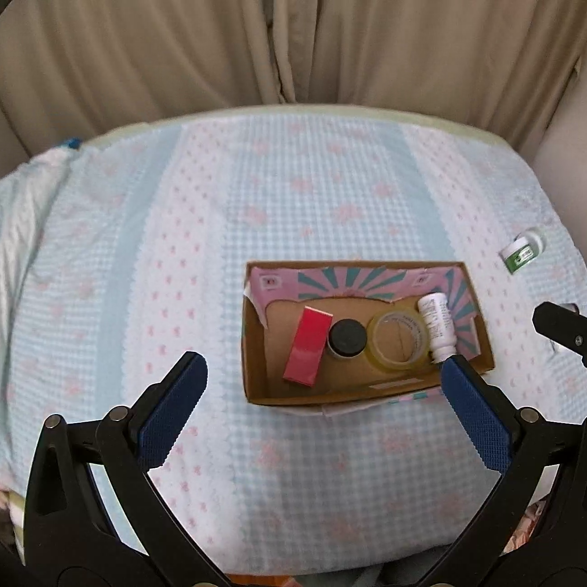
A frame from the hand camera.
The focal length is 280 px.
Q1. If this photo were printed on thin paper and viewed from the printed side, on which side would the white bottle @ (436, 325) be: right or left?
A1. Right.

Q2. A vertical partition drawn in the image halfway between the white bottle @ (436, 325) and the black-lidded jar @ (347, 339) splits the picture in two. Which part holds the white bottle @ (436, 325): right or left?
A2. Right.

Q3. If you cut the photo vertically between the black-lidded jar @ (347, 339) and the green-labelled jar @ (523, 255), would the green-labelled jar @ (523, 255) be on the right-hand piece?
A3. Yes.

